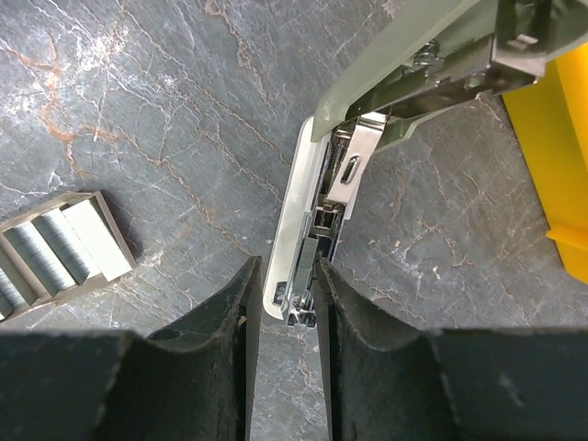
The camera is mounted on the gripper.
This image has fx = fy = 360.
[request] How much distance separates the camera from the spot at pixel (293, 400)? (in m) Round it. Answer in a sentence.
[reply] The spot at pixel (293, 400) is at a depth of 0.22 m.
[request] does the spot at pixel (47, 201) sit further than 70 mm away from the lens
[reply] Yes
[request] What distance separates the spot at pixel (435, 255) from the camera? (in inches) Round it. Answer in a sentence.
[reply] Looking through the camera, the spot at pixel (435, 255) is about 8 in away.
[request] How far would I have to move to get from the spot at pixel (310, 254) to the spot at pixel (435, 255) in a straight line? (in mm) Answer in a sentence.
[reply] The vector from the spot at pixel (310, 254) to the spot at pixel (435, 255) has a length of 87 mm.
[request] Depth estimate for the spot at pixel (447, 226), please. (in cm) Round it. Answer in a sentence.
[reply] In camera coordinates, the spot at pixel (447, 226) has a depth of 20 cm.
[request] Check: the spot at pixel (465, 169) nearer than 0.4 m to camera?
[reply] Yes
